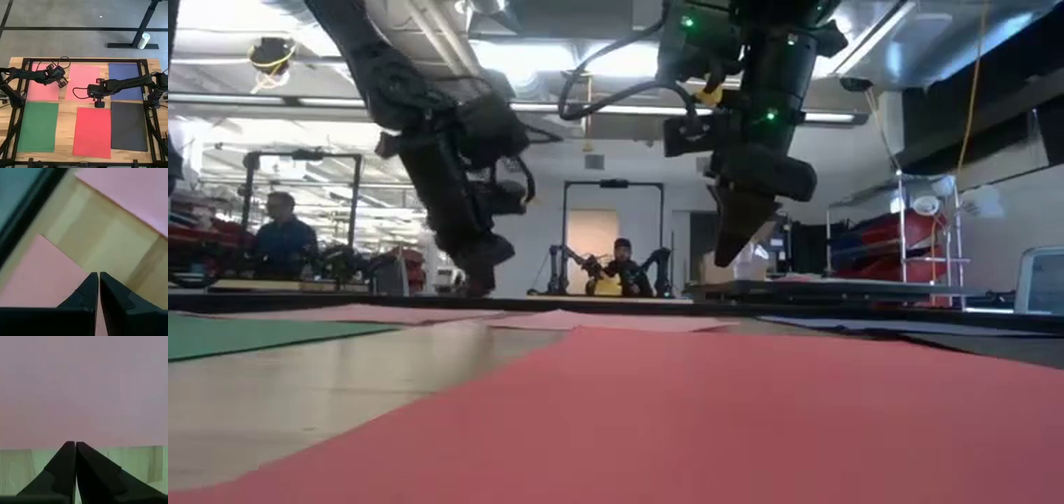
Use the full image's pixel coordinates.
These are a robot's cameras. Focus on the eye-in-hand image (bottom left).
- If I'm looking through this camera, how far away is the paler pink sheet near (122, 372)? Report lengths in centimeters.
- Estimated at 18.9 cm.
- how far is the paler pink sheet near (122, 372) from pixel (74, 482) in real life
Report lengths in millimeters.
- Estimated: 140 mm.
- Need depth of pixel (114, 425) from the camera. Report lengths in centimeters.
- Roughly 19.2 cm.
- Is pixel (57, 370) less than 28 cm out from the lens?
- yes
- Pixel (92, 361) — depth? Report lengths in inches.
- It's about 7.0 in away.
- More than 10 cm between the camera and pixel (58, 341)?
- yes
